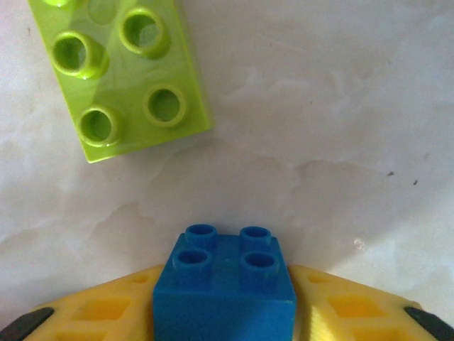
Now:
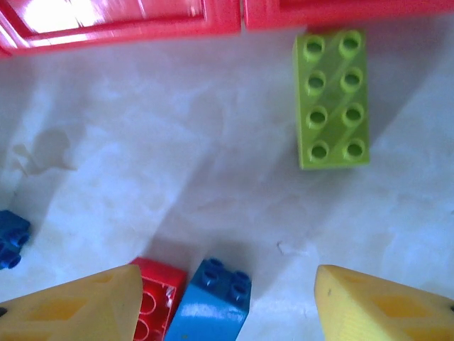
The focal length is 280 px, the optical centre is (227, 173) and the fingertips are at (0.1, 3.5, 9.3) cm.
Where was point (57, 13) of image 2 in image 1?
out of view
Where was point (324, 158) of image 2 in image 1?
[109, 137]
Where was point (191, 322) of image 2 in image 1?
out of view
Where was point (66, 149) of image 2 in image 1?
out of view
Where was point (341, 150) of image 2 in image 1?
[141, 110]
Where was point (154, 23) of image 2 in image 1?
out of view
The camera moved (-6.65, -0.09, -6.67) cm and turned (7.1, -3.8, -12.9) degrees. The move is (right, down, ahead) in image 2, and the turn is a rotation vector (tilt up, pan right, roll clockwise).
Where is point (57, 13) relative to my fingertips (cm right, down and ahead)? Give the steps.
In image 1: out of view, so can't triangulate
Depth: about 12.8 cm
Right of the camera: about -7.9 cm
Down from the camera: about -7.4 cm
From the fingertips = (right, down, depth) - fingertips = (-7.9, -7.4, 12.8) - (0.1, 3.5, 9.3) = (-8.0, -10.9, 3.5) cm
Between the fingers? no
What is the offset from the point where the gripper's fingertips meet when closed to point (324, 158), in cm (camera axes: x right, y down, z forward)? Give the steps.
In image 1: (109, 137)
Lens distortion: small
With the camera's turn undone = (109, 137) rotated by (-7.1, 3.8, 12.9) degrees = (138, 150)
Shift in x = 138 - 324 = -186 px
Pixels from centre = 138 - 227 = -89 px
Depth = (focal length * move right - pixels from centre * move ahead) / shift = (280 * (-6.65) - (-89) * (-6.67)) / (-186) = (-1862 - 593.63) / (-186) = -2455.63 / (-186) = 13.2 cm
Right of the camera = (x - centre x) * depth / focal length = (324 - 227) * 13.2 / 280 = 4.6 cm
Down from the camera = (y - centre y) * depth / focal length = (158 - 173) * 13.2 / 280 = -0.7 cm
From the fingertips = (right, down, depth) - fingertips = (4.6, -0.7, 13.2) - (0.1, 3.5, 9.3) = (4.5, -4.2, 3.9) cm
Between the fingers? no
